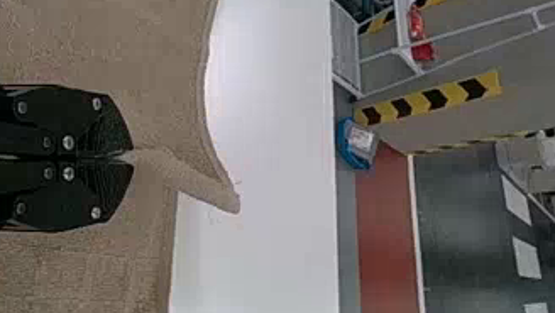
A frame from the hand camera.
How far does pixel (391, 114) sit from pixel (401, 78), in feet? Answer: ~0.7 feet
Which one is closer up, pixel (549, 271) or pixel (190, 200)? Answer: pixel (190, 200)
what is distance of pixel (532, 142) to the camera
Use feet. Answer: ~20.0 feet
What's the camera depth reading for pixel (215, 303), in feet? Answer: ~1.1 feet
